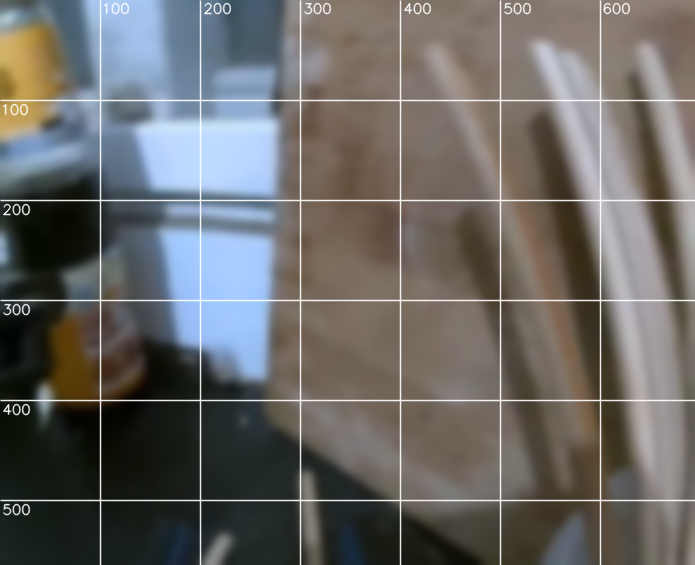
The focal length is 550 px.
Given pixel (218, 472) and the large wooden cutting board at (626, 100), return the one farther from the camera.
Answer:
pixel (218, 472)
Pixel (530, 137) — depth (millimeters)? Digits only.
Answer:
165
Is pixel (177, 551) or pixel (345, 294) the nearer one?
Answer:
pixel (177, 551)
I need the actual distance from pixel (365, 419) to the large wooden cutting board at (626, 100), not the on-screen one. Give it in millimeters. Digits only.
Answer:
166
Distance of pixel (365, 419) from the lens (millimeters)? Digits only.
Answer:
236
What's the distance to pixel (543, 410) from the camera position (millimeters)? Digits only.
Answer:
179
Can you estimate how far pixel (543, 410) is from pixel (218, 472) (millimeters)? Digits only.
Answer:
160
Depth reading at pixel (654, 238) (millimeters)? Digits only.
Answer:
134
